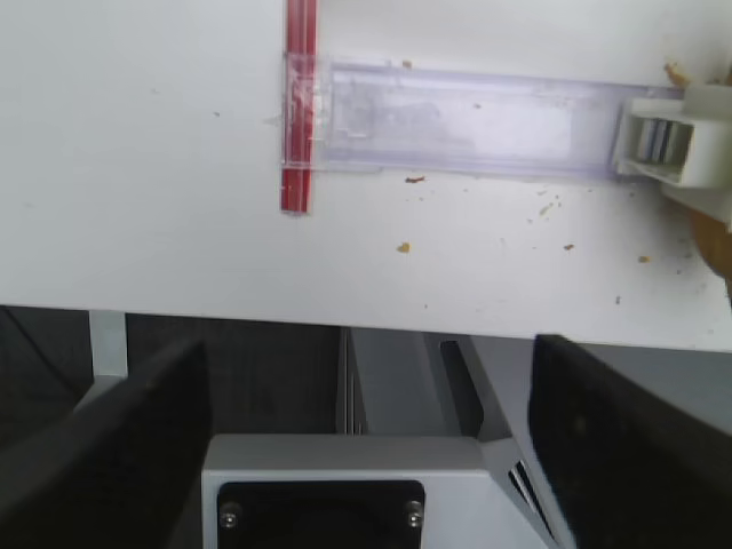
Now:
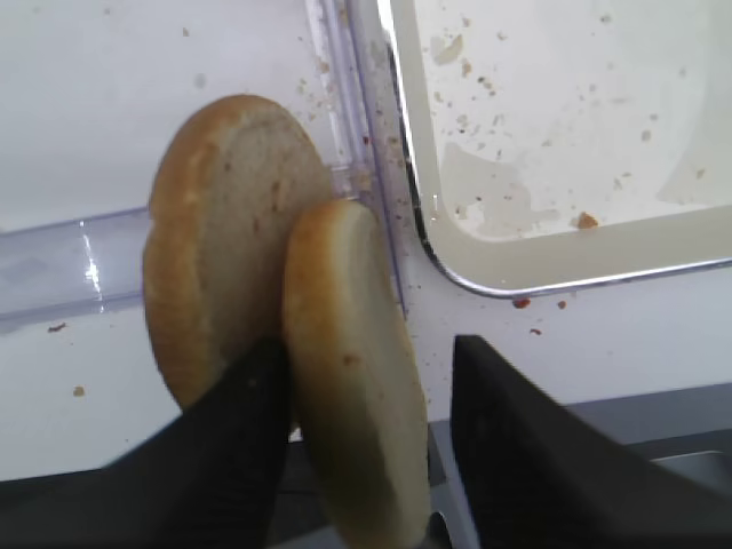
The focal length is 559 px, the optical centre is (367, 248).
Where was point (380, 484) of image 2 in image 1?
out of view
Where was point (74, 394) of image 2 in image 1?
[399, 249]
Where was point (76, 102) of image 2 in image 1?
out of view
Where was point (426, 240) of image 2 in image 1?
out of view
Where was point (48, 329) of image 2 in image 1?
[406, 179]
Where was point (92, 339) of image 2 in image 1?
[444, 198]
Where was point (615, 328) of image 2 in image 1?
out of view
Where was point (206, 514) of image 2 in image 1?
on the gripper
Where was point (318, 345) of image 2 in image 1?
out of view
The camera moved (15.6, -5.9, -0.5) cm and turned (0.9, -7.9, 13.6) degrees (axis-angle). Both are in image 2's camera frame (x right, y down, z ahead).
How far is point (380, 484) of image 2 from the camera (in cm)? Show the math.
Match in image 1: out of view, so can't triangulate
Depth by eye ~ 11.2 cm
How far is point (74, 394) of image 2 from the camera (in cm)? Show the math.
Match in image 1: (399, 249)
Lens distortion: small
Corrected for the turn = (399, 249) rotated by (-0.9, 7.9, -13.6) degrees = (477, 241)
Parallax in x = 477 - 74 = 403 px
Pixels from centre = 477 - 367 = 110 px
Depth = (focal length * move right - pixels from centre * move ahead) / parallax = (559 * 15.6 - 110 * (-0.5)) / 403 = (8720.4 - (-55)) / 403 = 8775.4 / 403 = 21.8 cm
